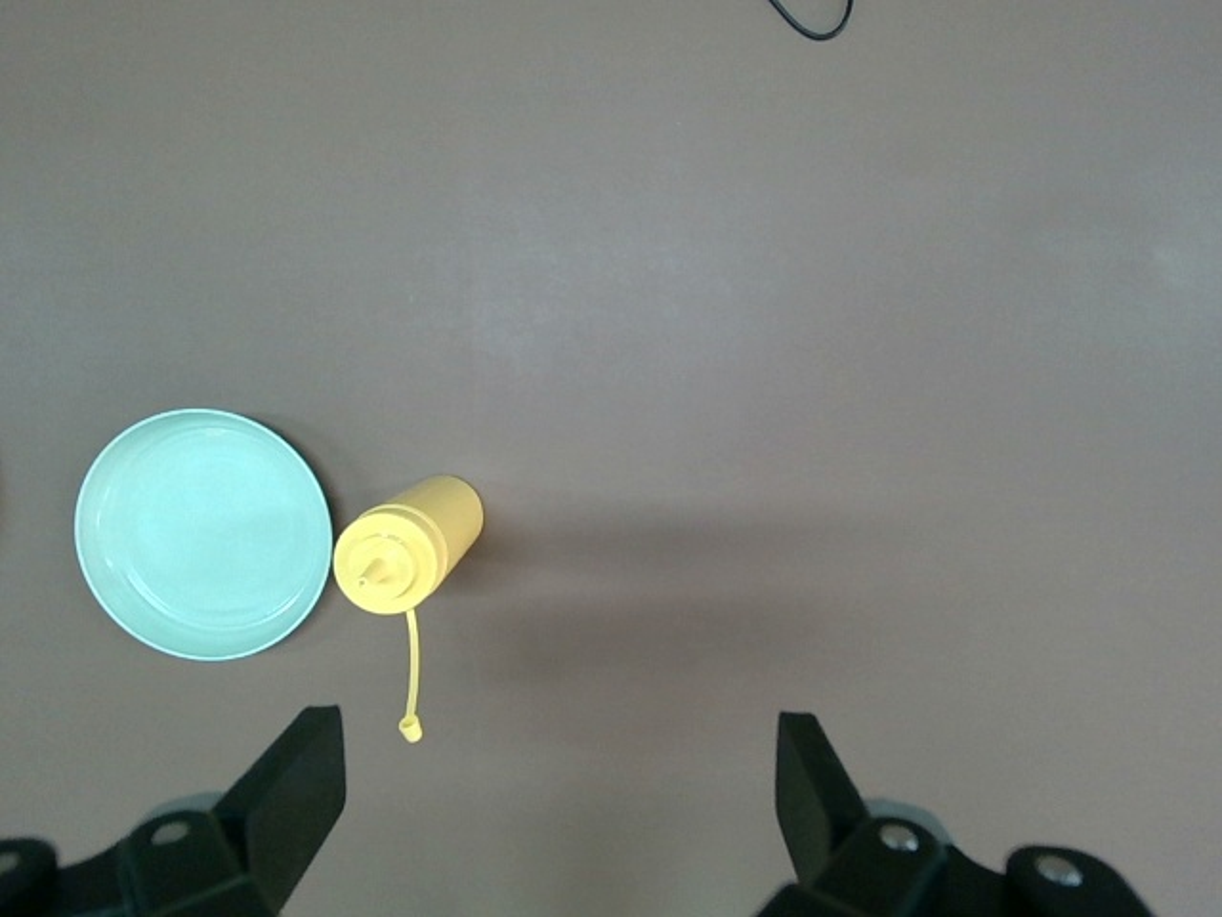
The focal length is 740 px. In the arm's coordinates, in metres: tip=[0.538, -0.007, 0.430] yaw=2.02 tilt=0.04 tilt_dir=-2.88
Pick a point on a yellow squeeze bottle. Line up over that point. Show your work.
Yellow squeeze bottle: at (401, 545)
Going straight down, the gripper lands at: (593, 497)
Error right in the picture ≈ -0.106 m
Error up in the picture ≈ -0.004 m
Picture right, in the arm's axes = (cos(yaw), sin(yaw)) = (cos(2.02), sin(2.02)) = (-0.434, 0.901)
Picture up, in the arm's axes = (-sin(yaw), cos(yaw)) = (-0.901, -0.434)
Move = error right × picture right + error up × picture up = -0.106 × (-0.434, 0.901) + (-0.004) × (-0.901, -0.434) = (0.050, -0.094) m
Goal = tip + move = (0.538, -0.007) + (0.050, -0.094) = (0.588, -0.101) m
Length of the move = √(0.050² + (-0.094)²) = 0.106 m
Lined up before moving (within 0.02 m)? 0.106 ≥ 0.02, so no
